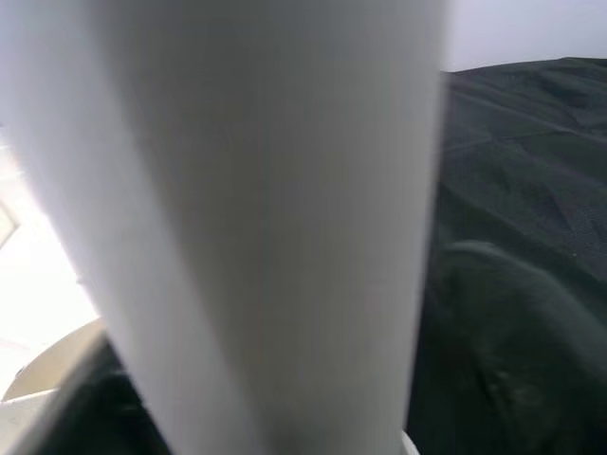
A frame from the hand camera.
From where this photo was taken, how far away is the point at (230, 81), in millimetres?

Approximately 26 millimetres.

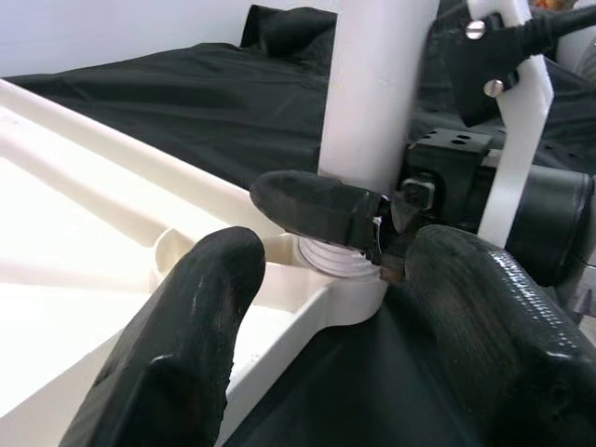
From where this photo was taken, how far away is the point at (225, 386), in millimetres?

Approximately 76 millimetres.

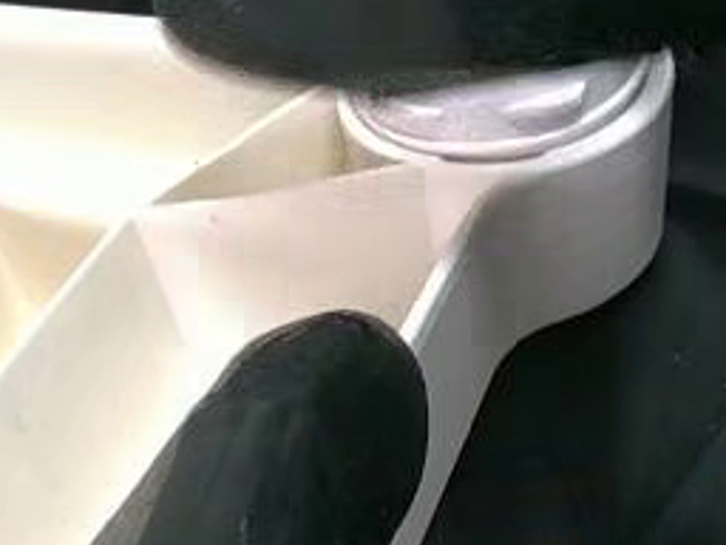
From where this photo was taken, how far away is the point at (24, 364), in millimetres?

Approximately 140 millimetres.

